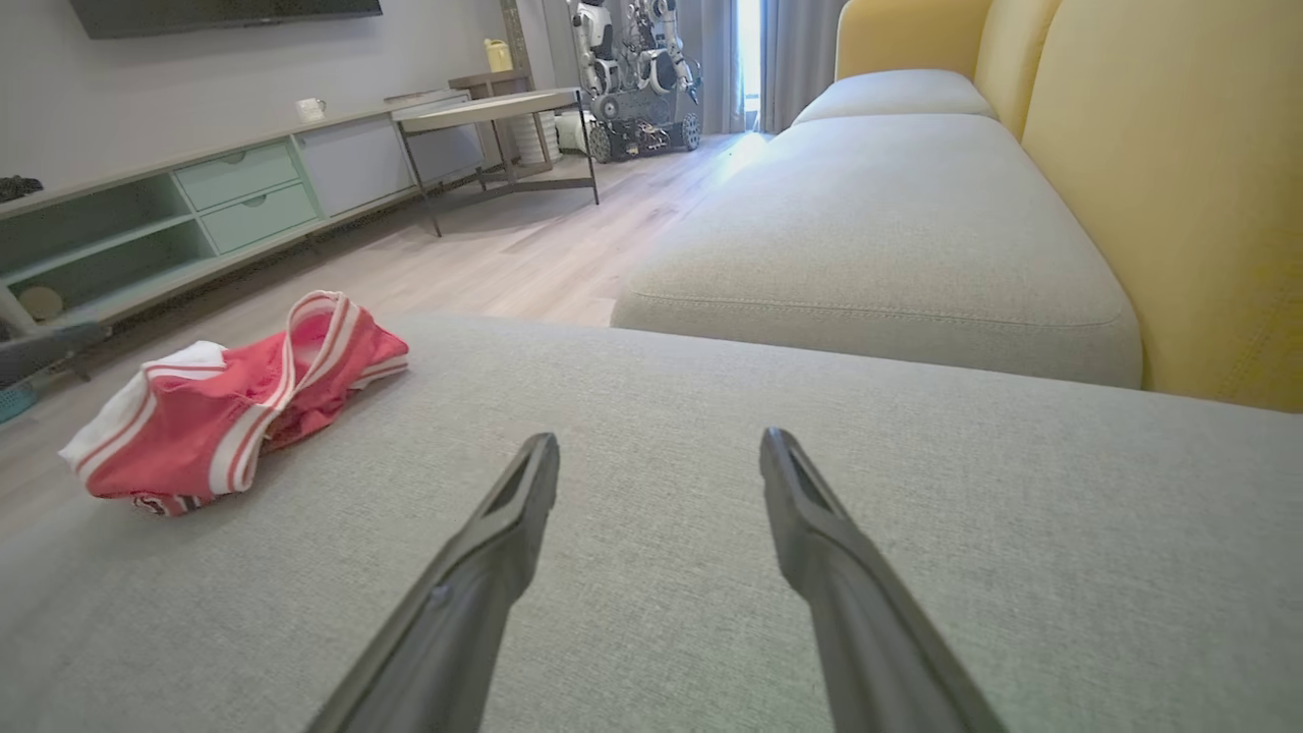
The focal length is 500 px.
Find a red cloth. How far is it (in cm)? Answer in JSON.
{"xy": [215, 403], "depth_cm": 30.4}
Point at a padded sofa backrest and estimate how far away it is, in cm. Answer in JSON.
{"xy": [1165, 118], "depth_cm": 48.9}
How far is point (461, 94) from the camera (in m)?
2.615
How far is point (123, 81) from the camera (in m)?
1.610
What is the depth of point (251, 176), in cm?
175.3
